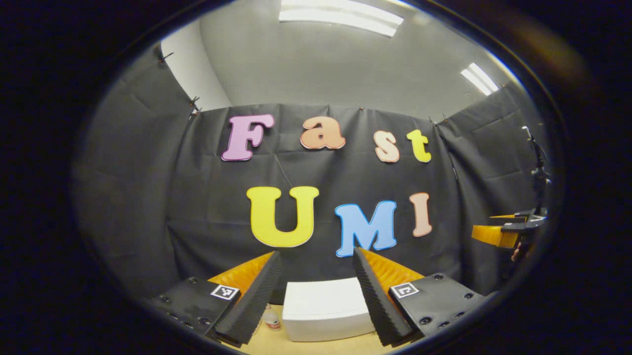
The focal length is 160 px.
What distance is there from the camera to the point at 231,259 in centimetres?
59.8

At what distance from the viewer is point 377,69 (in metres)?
1.516

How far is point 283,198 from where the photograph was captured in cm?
76.2

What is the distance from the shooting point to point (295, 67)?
1.599 m

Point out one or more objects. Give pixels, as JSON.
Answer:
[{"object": "small bottle", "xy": [271, 319]}]

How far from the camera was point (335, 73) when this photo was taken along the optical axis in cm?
169.3

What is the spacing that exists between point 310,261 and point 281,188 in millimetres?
437

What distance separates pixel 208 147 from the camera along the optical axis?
0.773m

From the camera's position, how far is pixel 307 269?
2.153ft

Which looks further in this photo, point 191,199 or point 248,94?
point 248,94

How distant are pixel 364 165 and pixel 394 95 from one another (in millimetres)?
2067

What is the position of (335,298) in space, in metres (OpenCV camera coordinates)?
(0.073, 0.502, 0.431)

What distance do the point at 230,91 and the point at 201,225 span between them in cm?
243.8

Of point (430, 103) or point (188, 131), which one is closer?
point (188, 131)

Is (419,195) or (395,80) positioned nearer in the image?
(419,195)

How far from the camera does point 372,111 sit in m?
1.034

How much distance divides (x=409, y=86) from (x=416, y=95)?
0.958ft

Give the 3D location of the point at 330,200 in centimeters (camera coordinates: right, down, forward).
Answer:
(7.3, 11.7, 78.6)
